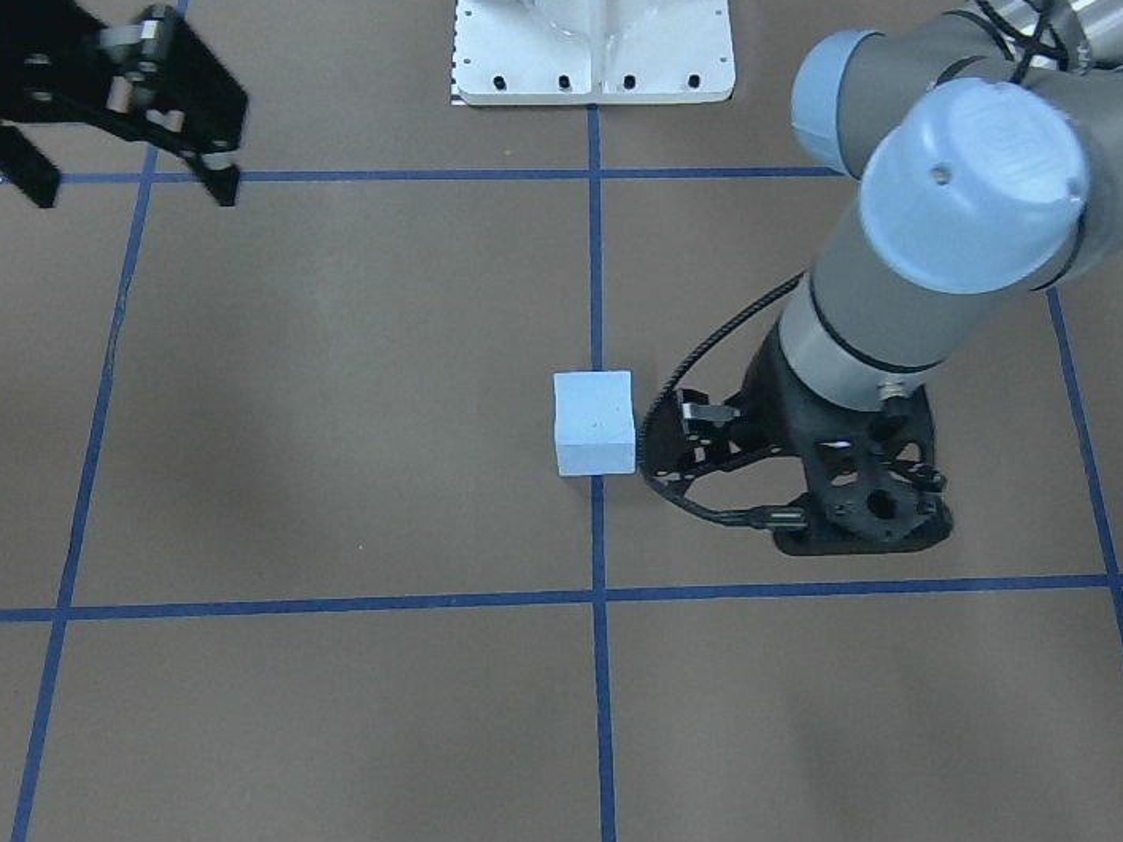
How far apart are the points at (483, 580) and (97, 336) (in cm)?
39.0
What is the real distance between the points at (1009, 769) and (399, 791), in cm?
43.7
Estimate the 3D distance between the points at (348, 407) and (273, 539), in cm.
12.1
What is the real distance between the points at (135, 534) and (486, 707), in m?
0.304
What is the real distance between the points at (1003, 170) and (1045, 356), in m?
0.579
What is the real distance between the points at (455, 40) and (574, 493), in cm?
47.8
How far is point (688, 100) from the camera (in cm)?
102.9
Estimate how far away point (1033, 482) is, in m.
0.889
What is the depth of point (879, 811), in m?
0.779
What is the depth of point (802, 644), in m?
0.825
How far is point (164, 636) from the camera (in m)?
0.808
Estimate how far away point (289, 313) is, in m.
0.921
